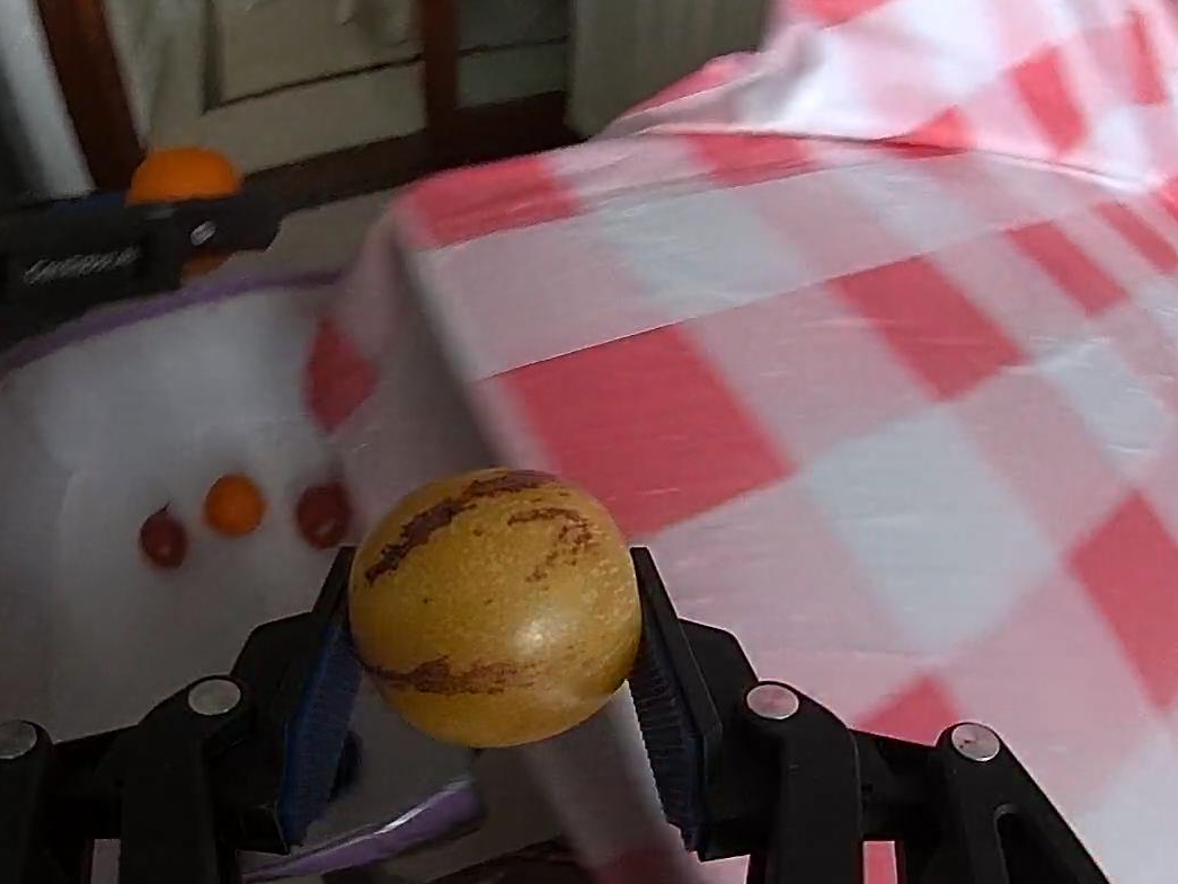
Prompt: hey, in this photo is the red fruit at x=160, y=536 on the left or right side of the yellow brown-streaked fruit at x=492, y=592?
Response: Left

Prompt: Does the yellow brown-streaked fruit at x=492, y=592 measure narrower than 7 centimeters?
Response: Yes

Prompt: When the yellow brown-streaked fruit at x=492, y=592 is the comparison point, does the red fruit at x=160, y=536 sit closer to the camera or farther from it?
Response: Farther

